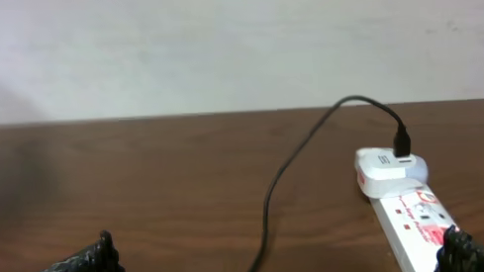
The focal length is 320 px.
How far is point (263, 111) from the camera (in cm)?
61.9
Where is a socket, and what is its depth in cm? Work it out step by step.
Pixel: (411, 219)
Edge pixels: (384, 231), (441, 203)
Size in the image = sqrt((441 - 384)^2 + (231 - 203)^2) = 64 px
Real size ≈ 6.6 cm
Depth = focal length * real size / size in the image = 320 * 6.6 / 64 = 33.0 cm
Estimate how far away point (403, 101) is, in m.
0.616
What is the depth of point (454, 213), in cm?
34.6
